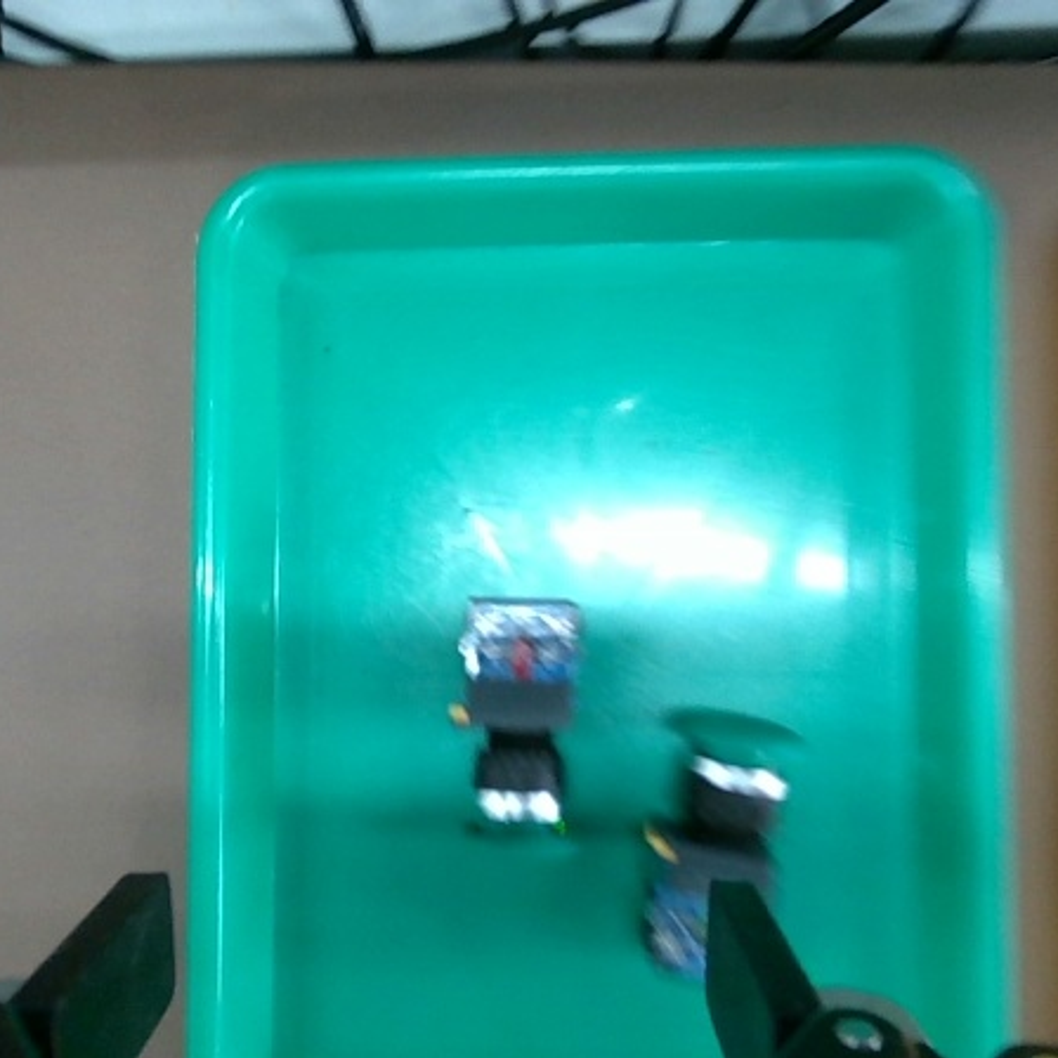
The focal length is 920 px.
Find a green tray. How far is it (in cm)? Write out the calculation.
Position in the image: (678, 395)
Opposite edges: (194, 652), (1001, 636)
Size in pixels = √((1001 − 194)² + (652 − 636)²) = 807 px
Actual size ≈ 25.1 cm
Distance from the camera = focal length × actual size ÷ size in pixels = 920 × 25.1 ÷ 807 = 28.6 cm
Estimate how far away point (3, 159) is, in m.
0.327
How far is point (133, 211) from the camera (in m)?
0.323
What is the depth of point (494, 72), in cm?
31.7
